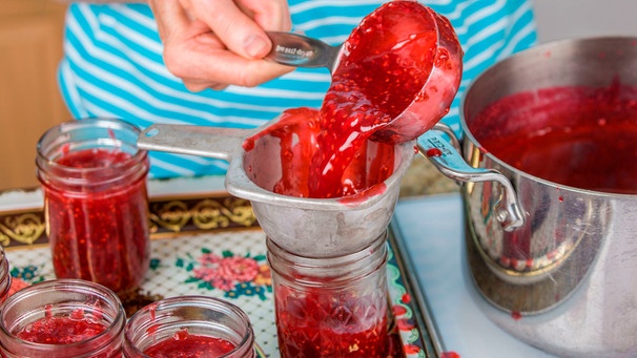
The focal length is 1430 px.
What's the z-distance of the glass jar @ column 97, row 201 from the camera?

Roughly 106.9 centimeters.

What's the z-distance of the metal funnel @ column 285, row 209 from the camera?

Roughly 93.5 centimeters.

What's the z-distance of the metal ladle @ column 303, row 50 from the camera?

Roughly 106.5 centimeters.

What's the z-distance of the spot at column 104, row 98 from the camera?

Roughly 133.6 centimeters.

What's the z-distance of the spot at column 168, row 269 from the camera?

Roughly 112.3 centimeters.

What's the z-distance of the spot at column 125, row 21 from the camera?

Roughly 130.0 centimeters.

